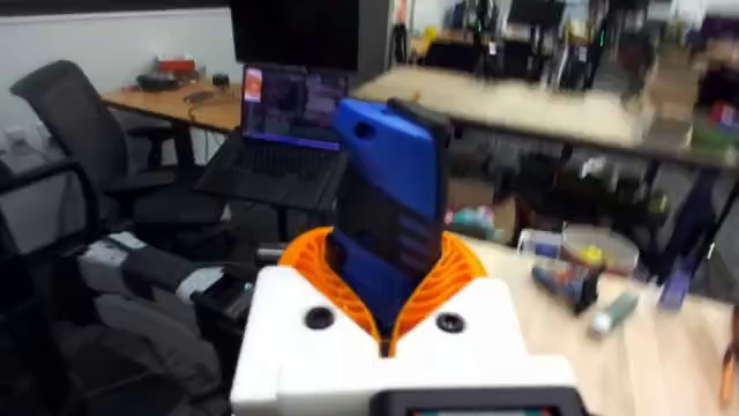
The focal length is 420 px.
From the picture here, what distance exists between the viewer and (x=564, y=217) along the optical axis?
240.7cm

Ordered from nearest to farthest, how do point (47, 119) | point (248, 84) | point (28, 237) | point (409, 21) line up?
point (248, 84) < point (47, 119) < point (28, 237) < point (409, 21)

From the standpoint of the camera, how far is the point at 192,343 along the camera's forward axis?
1.554 ft

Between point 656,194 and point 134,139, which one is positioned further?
point 656,194

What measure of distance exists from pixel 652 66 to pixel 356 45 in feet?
4.873

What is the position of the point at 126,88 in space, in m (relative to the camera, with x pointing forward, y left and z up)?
(1.951, 1.147, 0.523)

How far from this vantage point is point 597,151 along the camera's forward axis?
189.3 cm

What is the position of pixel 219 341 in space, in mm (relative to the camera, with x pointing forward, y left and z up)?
(442, 162, -147)

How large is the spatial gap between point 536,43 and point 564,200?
257.5cm

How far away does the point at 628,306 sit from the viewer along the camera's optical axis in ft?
2.420

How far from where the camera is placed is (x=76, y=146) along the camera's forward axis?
4.560 ft

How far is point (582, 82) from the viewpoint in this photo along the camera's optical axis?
2.602m

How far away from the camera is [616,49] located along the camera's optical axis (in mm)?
5201

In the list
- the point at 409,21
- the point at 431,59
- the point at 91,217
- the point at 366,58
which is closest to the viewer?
the point at 91,217

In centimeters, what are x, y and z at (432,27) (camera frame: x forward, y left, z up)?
(432.0, -59.0, 178.4)

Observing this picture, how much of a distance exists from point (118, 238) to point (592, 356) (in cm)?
69.8

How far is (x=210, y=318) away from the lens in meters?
0.430

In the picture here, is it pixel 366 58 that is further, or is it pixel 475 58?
pixel 475 58

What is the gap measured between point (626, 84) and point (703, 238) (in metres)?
3.471

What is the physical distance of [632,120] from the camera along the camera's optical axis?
2142 mm

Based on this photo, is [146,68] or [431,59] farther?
[431,59]

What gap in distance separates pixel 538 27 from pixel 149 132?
3.946 meters

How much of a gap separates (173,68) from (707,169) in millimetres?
2452
